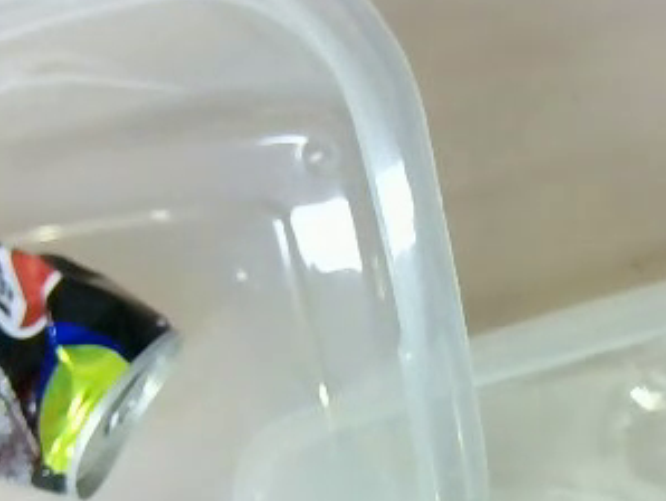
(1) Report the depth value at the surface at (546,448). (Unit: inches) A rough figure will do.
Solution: I'd say 14 in.
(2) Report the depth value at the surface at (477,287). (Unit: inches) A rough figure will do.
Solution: I'd say 13 in.
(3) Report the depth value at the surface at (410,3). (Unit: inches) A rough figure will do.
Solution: I'd say 13 in.
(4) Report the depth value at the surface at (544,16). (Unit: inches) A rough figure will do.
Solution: I'd say 12 in.
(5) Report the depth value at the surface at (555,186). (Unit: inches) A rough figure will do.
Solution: I'd say 13 in.
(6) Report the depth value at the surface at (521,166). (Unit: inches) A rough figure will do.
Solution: I'd say 13 in.
